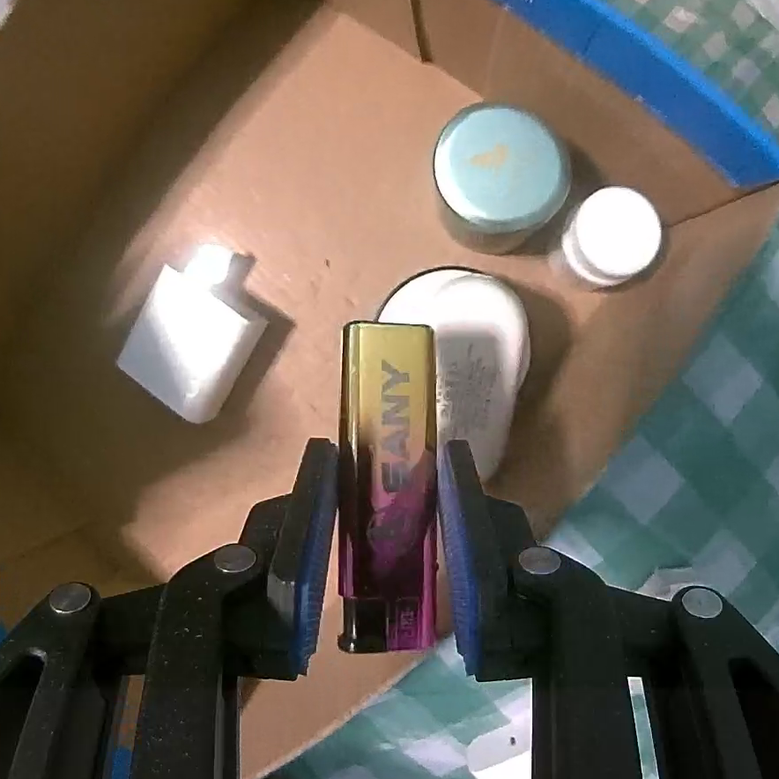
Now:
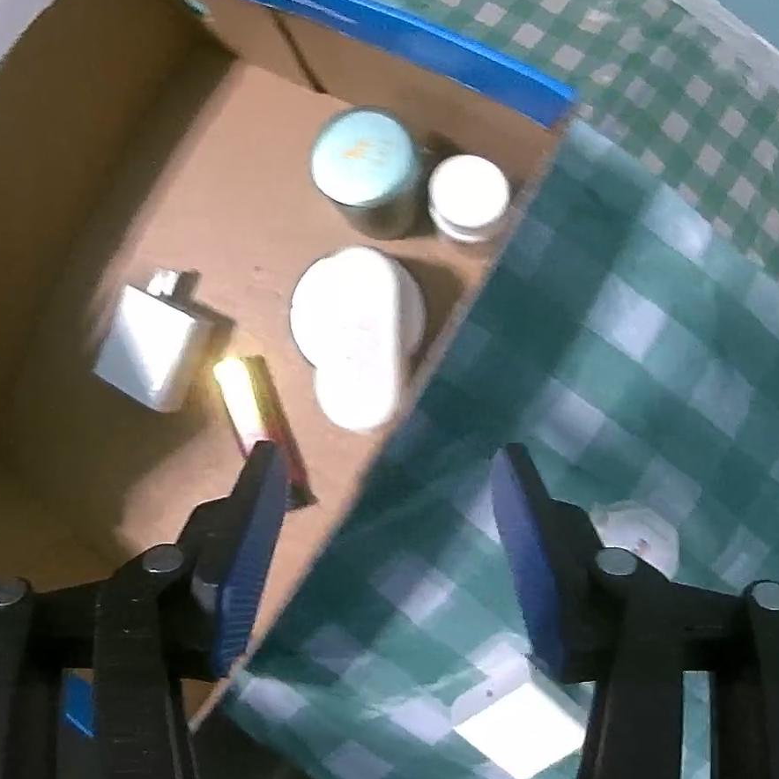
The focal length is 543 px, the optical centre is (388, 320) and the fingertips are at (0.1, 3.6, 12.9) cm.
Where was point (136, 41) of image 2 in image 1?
out of view
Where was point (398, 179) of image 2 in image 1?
[542, 204]
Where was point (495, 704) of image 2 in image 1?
[520, 753]
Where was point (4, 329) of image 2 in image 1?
[13, 291]
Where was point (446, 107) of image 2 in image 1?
[605, 122]
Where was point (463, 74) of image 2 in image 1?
[649, 94]
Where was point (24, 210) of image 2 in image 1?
[46, 155]
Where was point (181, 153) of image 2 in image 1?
[244, 107]
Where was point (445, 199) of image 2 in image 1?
[590, 235]
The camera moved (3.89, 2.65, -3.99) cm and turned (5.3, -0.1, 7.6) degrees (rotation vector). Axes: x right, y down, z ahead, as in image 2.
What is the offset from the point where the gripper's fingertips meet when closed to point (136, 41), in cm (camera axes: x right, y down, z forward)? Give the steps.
Match in image 1: out of view, so can't triangulate
Depth: about 23.7 cm
Right of the camera: about -13.3 cm
Down from the camera: about -14.7 cm
Offset = (right, down, depth) - fingertips = (-13.3, -14.7, 23.7) - (0.1, 3.6, 12.9) = (-13.4, -18.3, 10.8) cm
If I closed now, would that point be between the fingertips? no
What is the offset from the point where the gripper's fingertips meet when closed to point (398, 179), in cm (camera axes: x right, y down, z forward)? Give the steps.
Match in image 1: (542, 204)
Lens distortion: small
Corrected for the turn = (542, 204) rotated by (-5.3, 0.1, -7.6) degrees = (527, 237)
Disparity in x = 527 - 398 = 129 px
Pixels from centre = 527 - 388 = 139 px
Depth = (focal length * move right - pixels from centre * move ahead) / disparity = (543 * 3.89 - 139 * (-3.99)) / 129 = (2112.27 - (-554.61)) / 129 = 2666.88 / 129 = 20.7 cm
Right of the camera: about 0.4 cm
Down from the camera: about -5.5 cm
Offset = (right, down, depth) - fingertips = (0.4, -5.5, 20.7) - (0.1, 3.6, 12.9) = (0.3, -9.1, 7.8) cm
If I closed now, would that point be between the fingertips? no
